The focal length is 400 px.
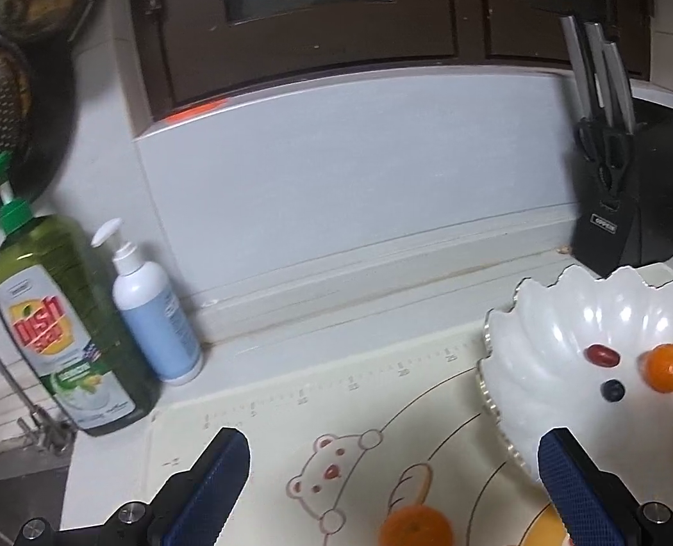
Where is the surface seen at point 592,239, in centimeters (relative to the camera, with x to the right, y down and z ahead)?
(32.8, -5.3, 43.3)

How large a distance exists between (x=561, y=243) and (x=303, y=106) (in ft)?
1.288

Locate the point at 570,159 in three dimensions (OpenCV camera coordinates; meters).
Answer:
(0.308, -0.166, 0.452)

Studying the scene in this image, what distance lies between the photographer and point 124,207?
365mm

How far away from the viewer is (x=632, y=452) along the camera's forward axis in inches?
8.57

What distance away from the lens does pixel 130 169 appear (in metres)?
0.350

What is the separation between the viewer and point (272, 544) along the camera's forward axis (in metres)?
0.232

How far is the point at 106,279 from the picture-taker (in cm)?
33.8

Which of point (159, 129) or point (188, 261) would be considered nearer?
point (159, 129)

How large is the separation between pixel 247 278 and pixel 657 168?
0.499m

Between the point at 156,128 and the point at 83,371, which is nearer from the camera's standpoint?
the point at 83,371

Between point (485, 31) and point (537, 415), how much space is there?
1.512 feet

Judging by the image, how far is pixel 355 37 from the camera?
0.397m

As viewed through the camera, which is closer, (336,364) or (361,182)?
(336,364)

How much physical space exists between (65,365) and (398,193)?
38.8 cm

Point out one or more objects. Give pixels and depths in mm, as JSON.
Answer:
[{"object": "cartoon bear mat", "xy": [269, 465], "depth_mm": 294}, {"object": "white pump bottle", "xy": [154, 311], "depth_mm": 349}, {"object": "green dish soap bottle", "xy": [58, 325], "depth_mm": 283}, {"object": "worktop", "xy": [295, 337], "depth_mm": 430}]

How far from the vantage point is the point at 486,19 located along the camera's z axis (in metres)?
0.410

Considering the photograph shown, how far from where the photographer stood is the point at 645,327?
29.7 centimetres
